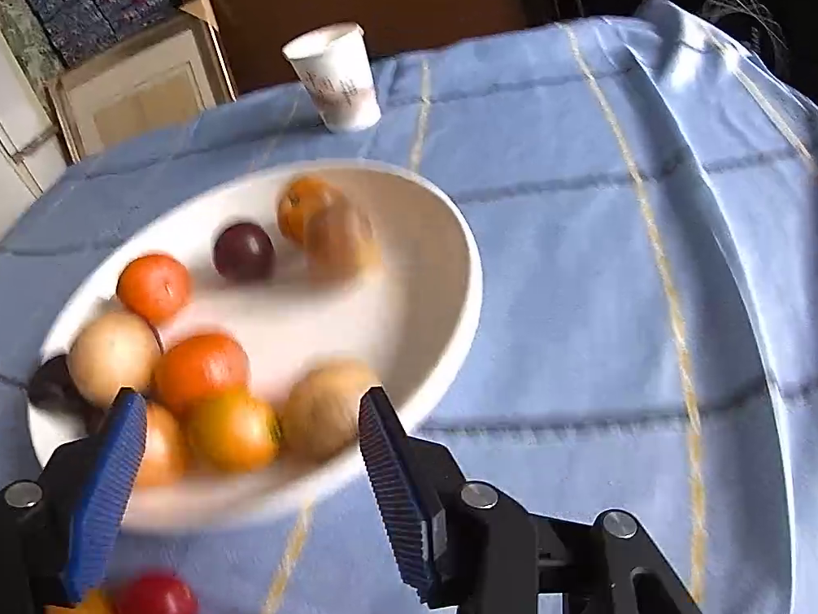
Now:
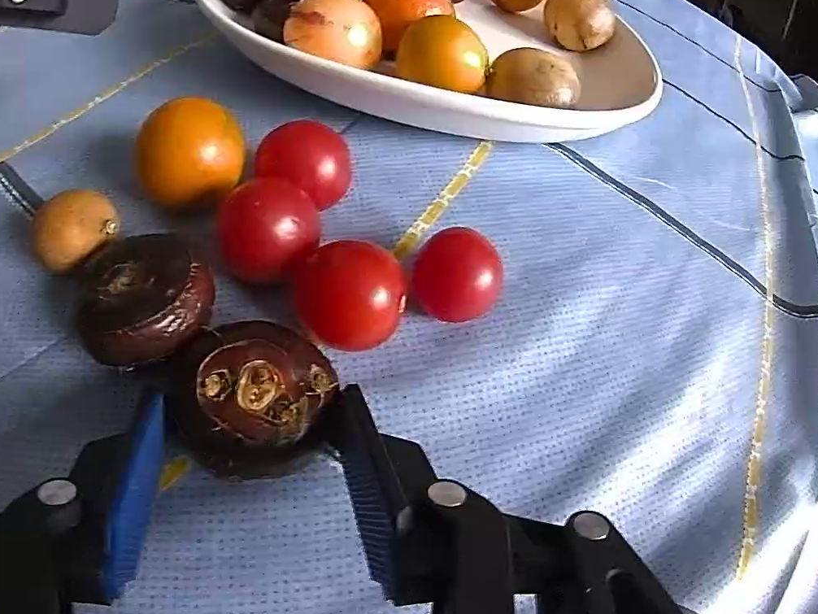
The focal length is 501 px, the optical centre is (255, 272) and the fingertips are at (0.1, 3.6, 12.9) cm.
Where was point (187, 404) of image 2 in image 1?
out of view
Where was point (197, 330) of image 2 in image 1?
out of view
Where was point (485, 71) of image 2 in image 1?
[272, 435]
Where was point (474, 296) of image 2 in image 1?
out of view
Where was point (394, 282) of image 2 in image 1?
out of view
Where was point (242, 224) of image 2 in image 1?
out of view
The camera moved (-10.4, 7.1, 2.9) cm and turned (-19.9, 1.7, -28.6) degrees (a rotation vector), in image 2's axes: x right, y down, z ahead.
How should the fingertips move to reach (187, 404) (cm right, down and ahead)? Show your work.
In image 1: out of view, so can't triangulate
Depth by eye ≈ 11.2 cm
Right of the camera ≈ -1.6 cm
Down from the camera ≈ 3.1 cm
From the fingertips = (right, down, depth) - fingertips = (-1.6, 3.1, 11.2) - (0.1, 3.6, 12.9) = (-1.7, -0.5, -1.7) cm
Is that point where the fingertips would close? maybe
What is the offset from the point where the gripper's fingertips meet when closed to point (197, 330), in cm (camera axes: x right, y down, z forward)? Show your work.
In image 1: out of view, so can't triangulate
Depth by eye ≈ 12.4 cm
Right of the camera = (x - centre x) · depth / focal length = (197 - 255) · 12.4 / 501 = -1.4 cm
Down from the camera = (y - centre y) · depth / focal length = (330 - 272) · 12.4 / 501 = 1.4 cm
From the fingertips = (right, down, depth) - fingertips = (-1.4, 1.4, 12.4) - (0.1, 3.6, 12.9) = (-1.5, -2.2, -0.5) cm
Is that point where the fingertips would close? no
